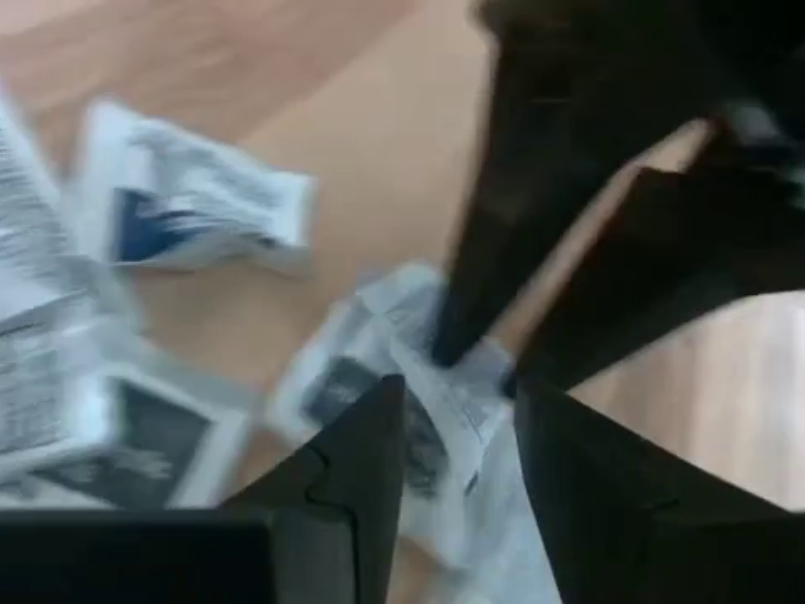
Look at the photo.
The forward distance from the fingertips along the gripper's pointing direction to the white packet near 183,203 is 19 millimetres.
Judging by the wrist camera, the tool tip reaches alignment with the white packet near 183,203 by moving up.
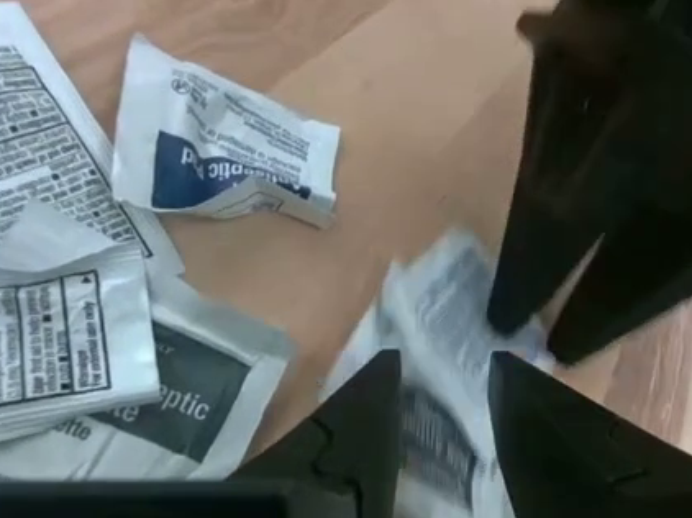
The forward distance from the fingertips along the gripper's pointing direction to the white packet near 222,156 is 16 millimetres.
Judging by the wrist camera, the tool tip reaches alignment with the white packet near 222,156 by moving up.
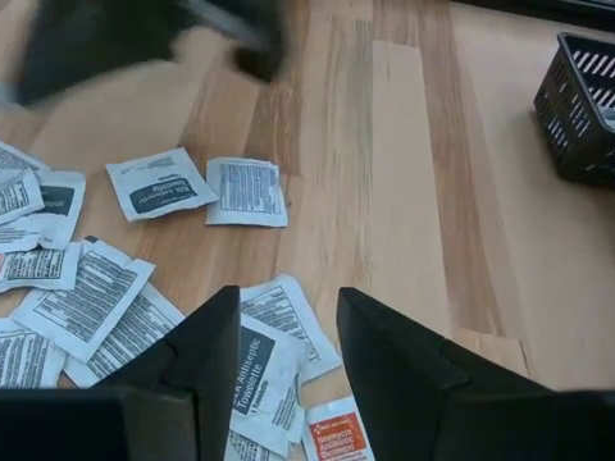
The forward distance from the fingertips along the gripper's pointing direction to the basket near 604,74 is 248 millimetres.
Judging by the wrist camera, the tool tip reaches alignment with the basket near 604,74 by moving up.
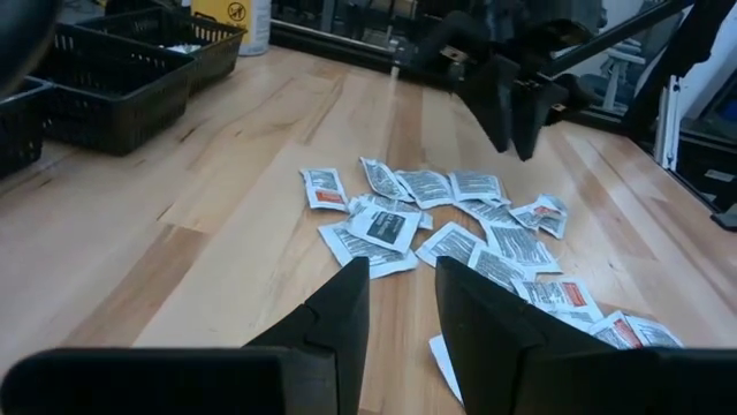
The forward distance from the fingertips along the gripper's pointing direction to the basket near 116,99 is 156 millimetres.
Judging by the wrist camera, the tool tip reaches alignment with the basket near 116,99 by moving up.
